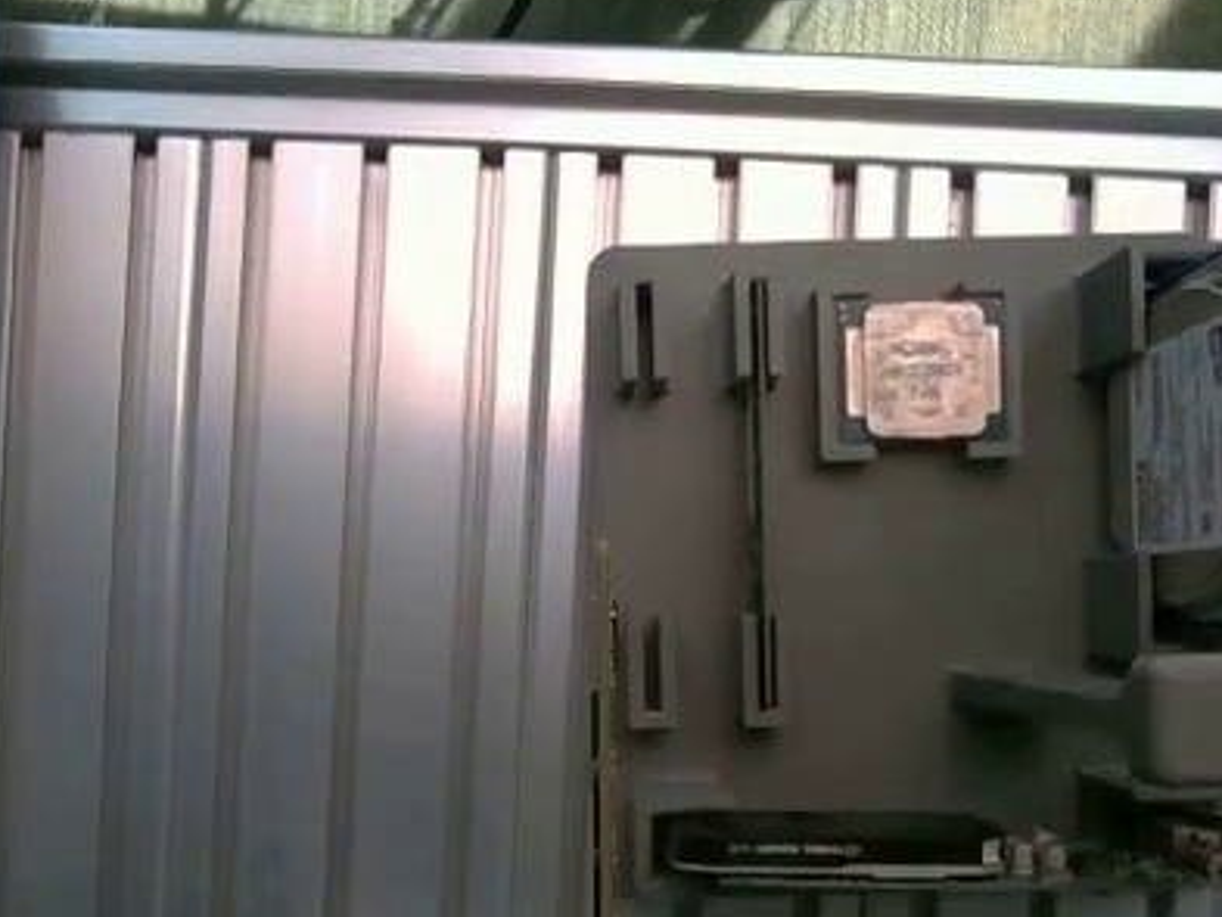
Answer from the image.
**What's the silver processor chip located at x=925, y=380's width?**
around 49 mm

